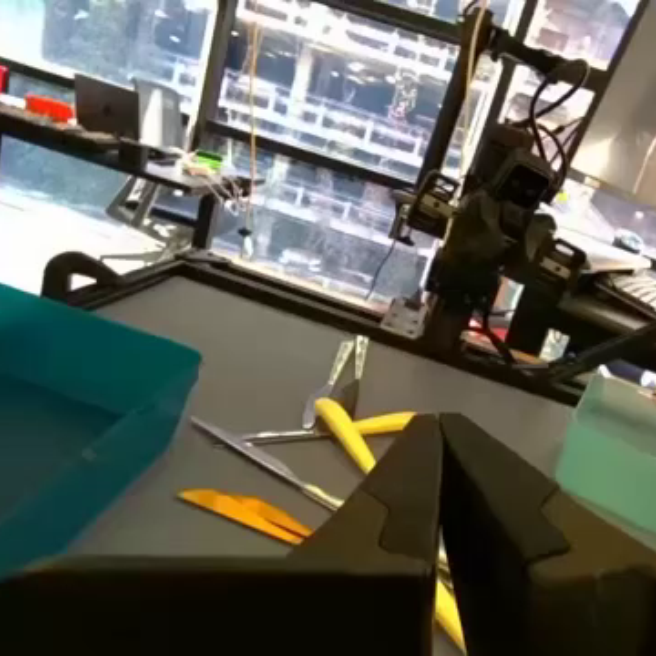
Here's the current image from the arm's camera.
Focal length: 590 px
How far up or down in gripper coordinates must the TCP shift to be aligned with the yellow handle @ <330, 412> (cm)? Move the gripper 19.1 centimeters down.
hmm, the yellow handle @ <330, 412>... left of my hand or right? Left for the yellow handle @ <330, 412>.
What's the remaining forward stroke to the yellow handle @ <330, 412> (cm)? Close to 37.5 centimeters.
